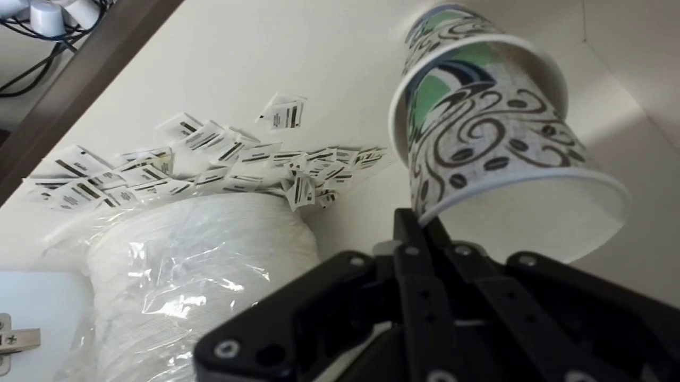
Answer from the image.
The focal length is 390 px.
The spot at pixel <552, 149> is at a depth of 5 inches.
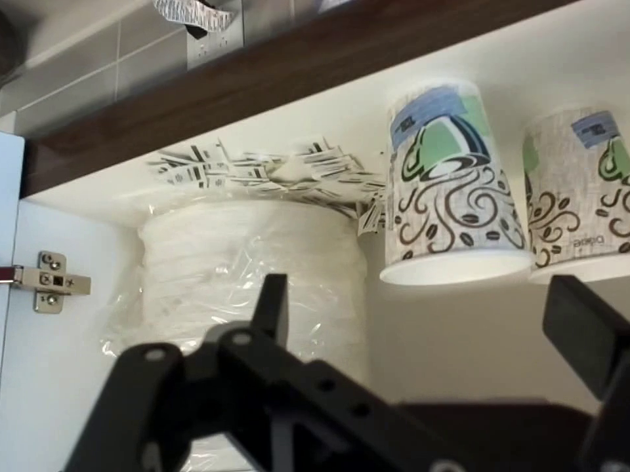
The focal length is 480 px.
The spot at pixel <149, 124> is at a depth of 14 inches.
